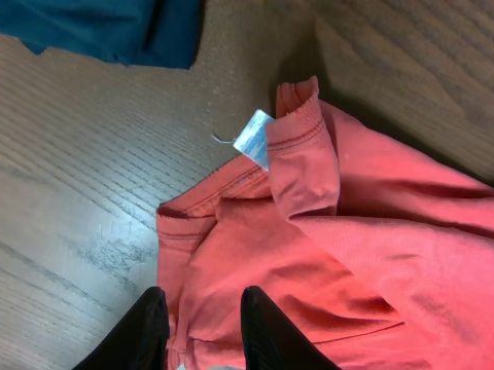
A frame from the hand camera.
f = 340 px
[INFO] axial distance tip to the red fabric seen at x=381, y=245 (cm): 11.4
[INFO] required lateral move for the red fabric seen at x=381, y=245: right
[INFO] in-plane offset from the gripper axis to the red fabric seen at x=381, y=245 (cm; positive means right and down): [12.1, 6.3]
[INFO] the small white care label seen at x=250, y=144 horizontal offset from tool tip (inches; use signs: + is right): 1.3
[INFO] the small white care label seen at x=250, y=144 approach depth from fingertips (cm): 15.9
